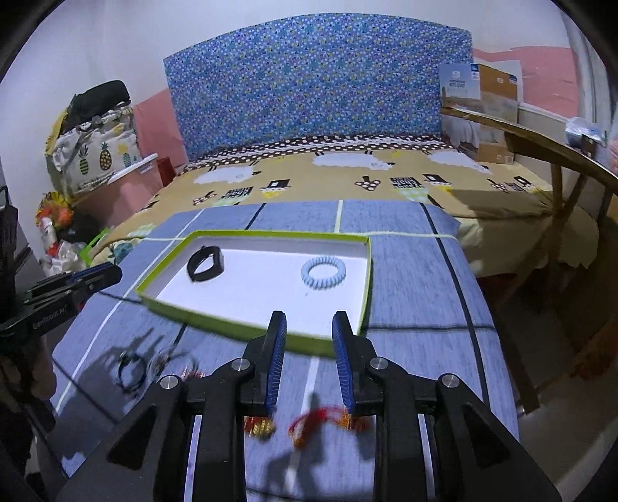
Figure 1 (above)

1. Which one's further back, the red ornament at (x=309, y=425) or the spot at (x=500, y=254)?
My answer is the spot at (x=500, y=254).
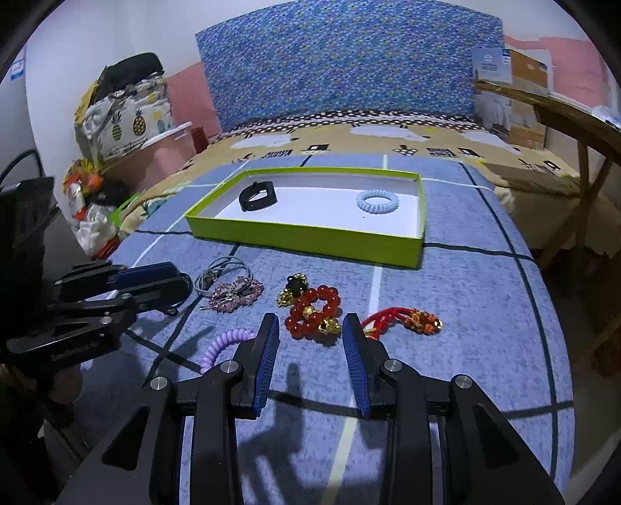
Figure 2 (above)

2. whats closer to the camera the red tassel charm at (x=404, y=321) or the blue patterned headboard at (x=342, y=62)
The red tassel charm sits closer.
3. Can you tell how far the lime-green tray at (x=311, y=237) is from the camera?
Somewhere near 8.7 in.
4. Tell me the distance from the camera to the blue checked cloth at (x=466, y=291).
It's 6.7 in away.
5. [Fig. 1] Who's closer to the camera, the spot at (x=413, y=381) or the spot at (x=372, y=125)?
Closer: the spot at (x=413, y=381)
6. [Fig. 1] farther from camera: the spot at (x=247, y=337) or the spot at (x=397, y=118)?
the spot at (x=397, y=118)
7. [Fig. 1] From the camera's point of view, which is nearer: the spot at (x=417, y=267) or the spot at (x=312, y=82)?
the spot at (x=417, y=267)
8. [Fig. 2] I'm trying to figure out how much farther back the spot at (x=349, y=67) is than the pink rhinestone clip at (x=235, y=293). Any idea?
The gap is 32.2 in.
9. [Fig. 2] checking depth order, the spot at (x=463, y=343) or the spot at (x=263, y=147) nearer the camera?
The spot at (x=463, y=343) is nearer the lens.
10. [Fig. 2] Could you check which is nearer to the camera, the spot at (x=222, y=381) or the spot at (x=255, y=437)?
It's the spot at (x=222, y=381).
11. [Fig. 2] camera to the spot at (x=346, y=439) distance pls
Roughly 4.2 in from the viewpoint.
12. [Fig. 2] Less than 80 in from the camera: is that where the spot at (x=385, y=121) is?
Yep
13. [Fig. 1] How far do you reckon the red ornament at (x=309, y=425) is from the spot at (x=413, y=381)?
It's about 4.9 in.
